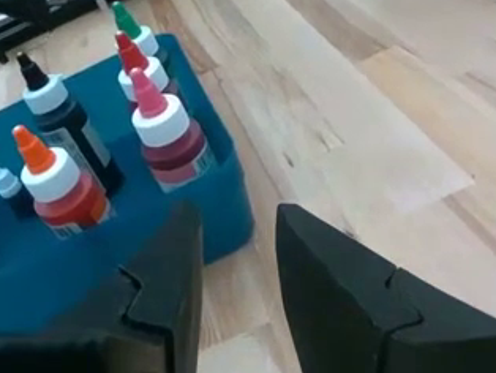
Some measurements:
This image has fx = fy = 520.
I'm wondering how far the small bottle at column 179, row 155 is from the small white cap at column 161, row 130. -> about 16 millimetres
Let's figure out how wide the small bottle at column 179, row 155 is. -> about 27 millimetres
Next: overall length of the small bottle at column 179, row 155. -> about 63 millimetres
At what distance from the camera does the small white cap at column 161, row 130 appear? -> about 252 millimetres
